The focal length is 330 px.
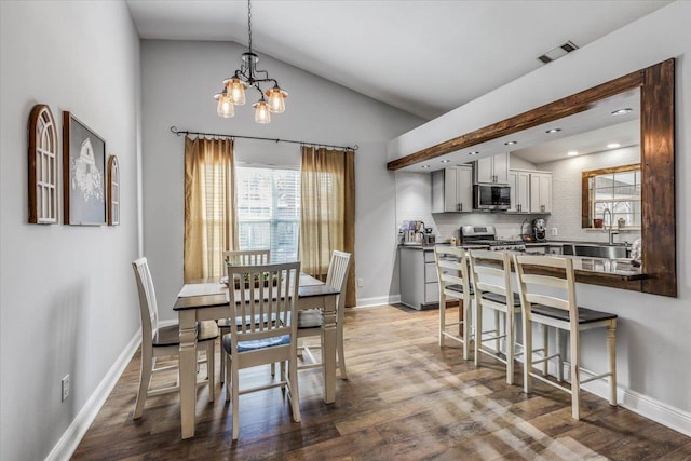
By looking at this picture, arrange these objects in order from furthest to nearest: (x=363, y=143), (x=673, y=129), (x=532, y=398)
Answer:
(x=363, y=143), (x=532, y=398), (x=673, y=129)

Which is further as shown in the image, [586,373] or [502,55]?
[502,55]

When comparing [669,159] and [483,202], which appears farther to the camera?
[483,202]

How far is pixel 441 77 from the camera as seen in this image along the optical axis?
4188 millimetres

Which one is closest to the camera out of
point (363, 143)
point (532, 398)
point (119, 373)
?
point (532, 398)

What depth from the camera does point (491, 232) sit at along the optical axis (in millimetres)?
5875

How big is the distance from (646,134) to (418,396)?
7.69ft

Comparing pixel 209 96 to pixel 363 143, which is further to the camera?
pixel 363 143

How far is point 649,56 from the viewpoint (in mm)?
2105

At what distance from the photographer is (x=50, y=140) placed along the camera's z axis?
1764 millimetres

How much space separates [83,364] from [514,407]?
2.90m

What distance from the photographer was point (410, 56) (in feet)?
12.8

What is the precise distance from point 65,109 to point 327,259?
132 inches

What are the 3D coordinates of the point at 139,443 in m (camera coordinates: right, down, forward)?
(-1.23, 1.27, 1.99)

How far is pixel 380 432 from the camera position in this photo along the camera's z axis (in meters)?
2.06

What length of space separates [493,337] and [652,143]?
192 centimetres

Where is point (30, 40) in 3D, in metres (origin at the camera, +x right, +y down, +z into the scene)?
(-1.49, -0.90, 1.58)

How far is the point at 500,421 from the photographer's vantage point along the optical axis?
84.8 inches

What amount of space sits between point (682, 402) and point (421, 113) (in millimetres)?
4564

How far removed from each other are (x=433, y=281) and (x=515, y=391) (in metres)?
2.42

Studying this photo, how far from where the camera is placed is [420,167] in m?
5.12

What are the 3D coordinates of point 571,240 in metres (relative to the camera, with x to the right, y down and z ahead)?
(4.08, 0.18, 6.04)

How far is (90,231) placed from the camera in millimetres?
2355
